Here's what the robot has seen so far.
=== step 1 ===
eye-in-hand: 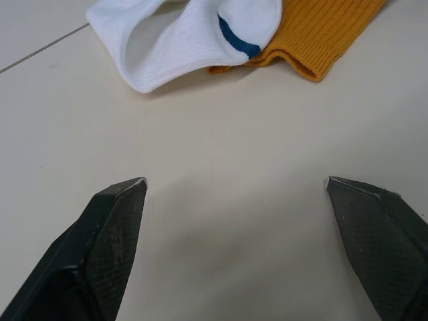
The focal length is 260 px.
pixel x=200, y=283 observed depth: 9.2 centimeters
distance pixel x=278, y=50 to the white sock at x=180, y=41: 5.1 centimeters
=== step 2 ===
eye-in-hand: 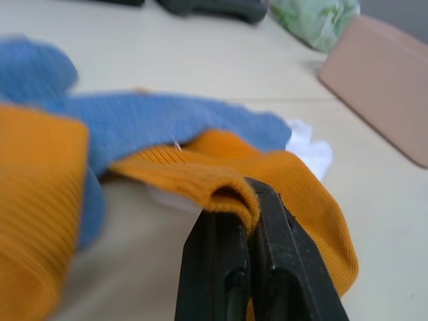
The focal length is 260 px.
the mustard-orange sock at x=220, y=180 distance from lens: 6.5 centimeters
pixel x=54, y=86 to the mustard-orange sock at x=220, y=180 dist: 16.2 centimeters
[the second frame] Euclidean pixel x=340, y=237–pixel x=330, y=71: 36.9 centimeters
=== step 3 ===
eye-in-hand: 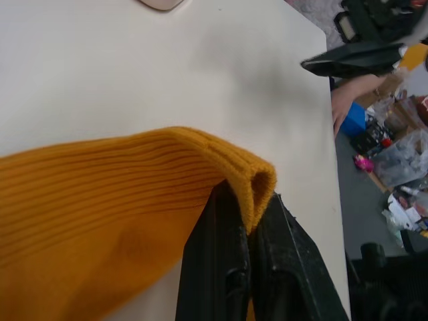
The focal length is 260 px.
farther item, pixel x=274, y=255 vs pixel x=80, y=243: pixel x=80, y=243
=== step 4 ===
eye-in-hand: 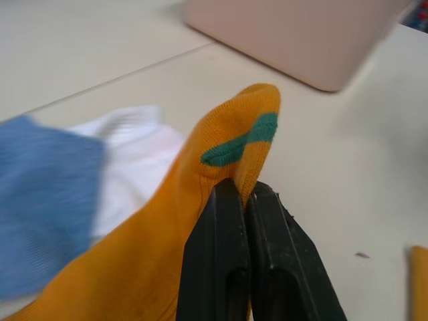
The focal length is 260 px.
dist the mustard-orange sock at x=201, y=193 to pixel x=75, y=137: 10.3 centimeters
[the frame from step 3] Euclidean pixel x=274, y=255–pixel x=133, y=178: 6.8 centimeters
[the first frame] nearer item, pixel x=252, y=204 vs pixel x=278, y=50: pixel x=252, y=204
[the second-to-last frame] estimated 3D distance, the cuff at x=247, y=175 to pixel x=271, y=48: 36.0 centimeters
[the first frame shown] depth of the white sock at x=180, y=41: 13.8 centimeters
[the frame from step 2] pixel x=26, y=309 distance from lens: 7.9 centimeters
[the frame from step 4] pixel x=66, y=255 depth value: 11.9 centimeters
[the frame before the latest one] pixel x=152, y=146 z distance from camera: 9.8 centimeters
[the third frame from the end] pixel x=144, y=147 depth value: 13.4 centimeters
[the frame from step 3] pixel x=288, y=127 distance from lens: 28.2 centimeters
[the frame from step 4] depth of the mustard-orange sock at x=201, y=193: 10.5 centimeters
